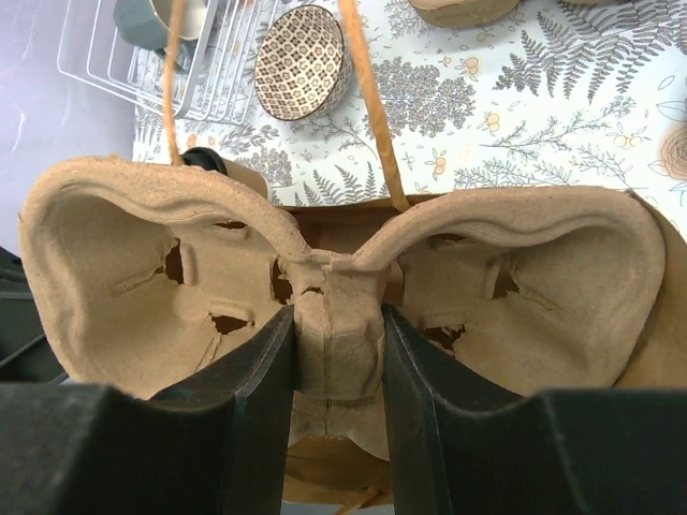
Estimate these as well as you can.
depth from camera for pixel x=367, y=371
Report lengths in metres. Its depth is about 0.127 metres.
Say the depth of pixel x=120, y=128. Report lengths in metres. Approximately 0.713 metres.
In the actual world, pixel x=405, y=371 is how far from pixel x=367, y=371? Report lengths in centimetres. Roughly 3.5 centimetres.
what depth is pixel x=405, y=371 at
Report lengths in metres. About 0.093 metres from the camera.
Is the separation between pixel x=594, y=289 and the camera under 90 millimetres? no
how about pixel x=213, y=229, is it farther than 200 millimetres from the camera no
